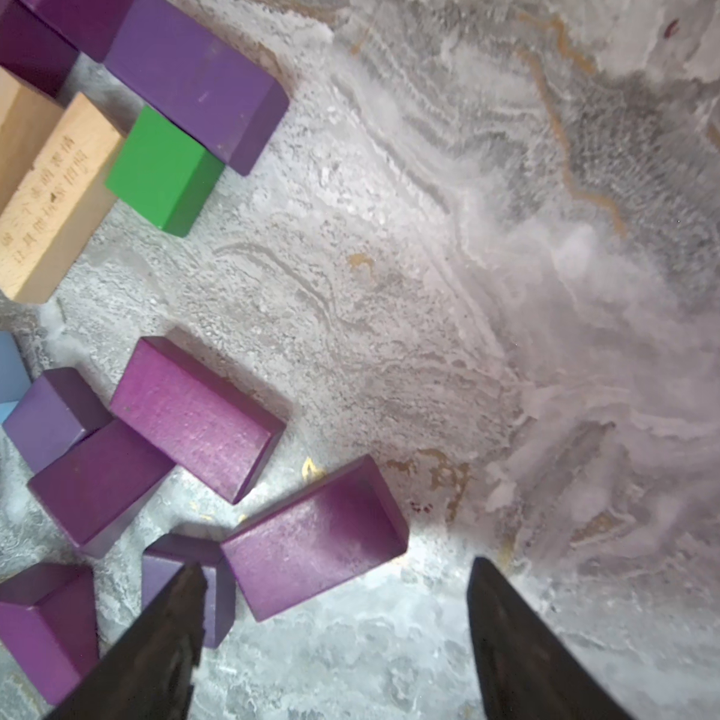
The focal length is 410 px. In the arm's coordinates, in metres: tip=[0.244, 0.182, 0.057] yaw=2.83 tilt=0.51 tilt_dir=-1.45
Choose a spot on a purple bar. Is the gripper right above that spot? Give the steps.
Purple bar: at (335, 531)
Going straight down, the gripper lands at: (356, 522)
Gap right in the picture ≈ -0.007 m
Gap up in the picture ≈ -0.003 m
Picture right, in the arm's axes = (cos(yaw), sin(yaw)) = (cos(2.83), sin(2.83)) = (-0.952, 0.307)
Picture up, in the arm's axes = (-sin(yaw), cos(yaw)) = (-0.307, -0.952)
Move = gap right * picture right + gap up * picture up = -0.007 * (-0.952, 0.307) + (-0.003) * (-0.307, -0.952) = (0.008, 0.001) m
New position = tip + move = (0.244, 0.182) + (0.008, 0.001) = (0.252, 0.183) m
Distance to move = sqrt(0.008^2 + 0.001^2) = 0.008 m
Lined up (within 0.02 m)? 0.008 < 0.02, so yes
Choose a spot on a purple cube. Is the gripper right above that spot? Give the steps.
Purple cube: at (175, 401)
Going straight down, the gripper lands at: (356, 522)
Gap right in the picture ≈ -0.065 m
Gap up in the picture ≈ 0.035 m
Picture right, in the arm's axes = (cos(yaw), sin(yaw)) = (cos(2.83), sin(2.83)) = (-0.952, 0.307)
Picture up, in the arm's axes = (-sin(yaw), cos(yaw)) = (-0.307, -0.952)
Move = gap right * picture right + gap up * picture up = -0.065 * (-0.952, 0.307) + 0.035 * (-0.307, -0.952) = (0.051, -0.053) m
New position = tip + move = (0.244, 0.182) + (0.051, -0.053) = (0.295, 0.129) m
Distance to move = sqrt(0.051^2 + (-0.053)^2) = 0.074 m
Lined up (within 0.02 m)? 0.074 >= 0.02, so no
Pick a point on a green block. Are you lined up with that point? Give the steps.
Green block: at (163, 176)
Going straight down, the gripper lands at: (356, 522)
Gap right in the picture ≈ -0.067 m
Gap up in the picture ≈ 0.107 m
Picture right, in the arm's axes = (cos(yaw), sin(yaw)) = (cos(2.83), sin(2.83)) = (-0.952, 0.307)
Picture up, in the arm's axes = (-sin(yaw), cos(yaw)) = (-0.307, -0.952)
Move = gap right * picture right + gap up * picture up = -0.067 * (-0.952, 0.307) + 0.107 * (-0.307, -0.952) = (0.031, -0.122) m
New position = tip + move = (0.244, 0.182) + (0.031, -0.122) = (0.275, 0.060) m
Distance to move = sqrt(0.031^2 + (-0.122)^2) = 0.126 m
Lined up (within 0.02 m)? 0.126 >= 0.02, so no
